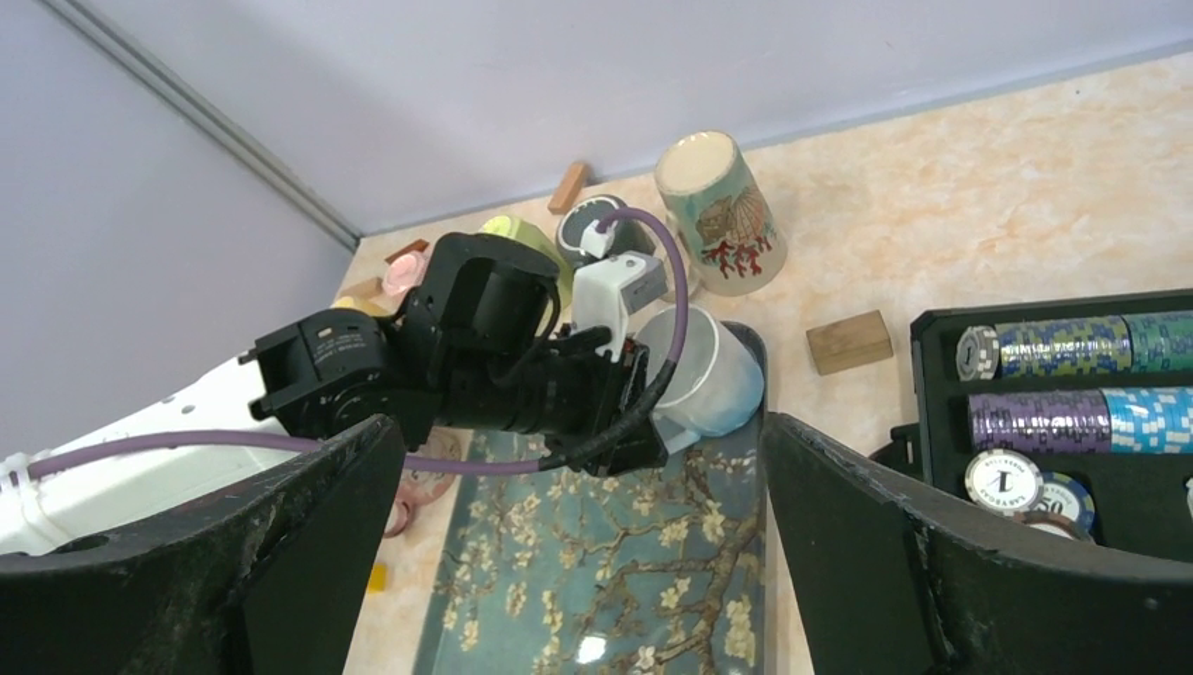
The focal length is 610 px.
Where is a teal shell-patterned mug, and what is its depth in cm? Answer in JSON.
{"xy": [718, 211], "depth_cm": 51.6}
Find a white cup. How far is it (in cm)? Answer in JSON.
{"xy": [709, 401], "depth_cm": 46.3}
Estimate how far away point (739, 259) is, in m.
0.56
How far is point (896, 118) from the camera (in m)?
0.62
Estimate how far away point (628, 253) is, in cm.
43.4
